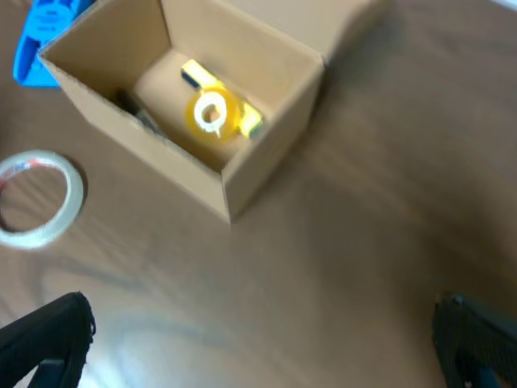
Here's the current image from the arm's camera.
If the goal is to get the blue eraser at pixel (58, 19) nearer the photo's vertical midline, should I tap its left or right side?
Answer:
Left.
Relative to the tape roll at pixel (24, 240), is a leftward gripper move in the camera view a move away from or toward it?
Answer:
Toward.
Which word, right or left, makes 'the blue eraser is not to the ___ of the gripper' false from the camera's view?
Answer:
Left.
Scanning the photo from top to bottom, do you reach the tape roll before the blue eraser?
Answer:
No.
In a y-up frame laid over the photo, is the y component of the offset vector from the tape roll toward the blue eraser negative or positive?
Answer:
Positive.
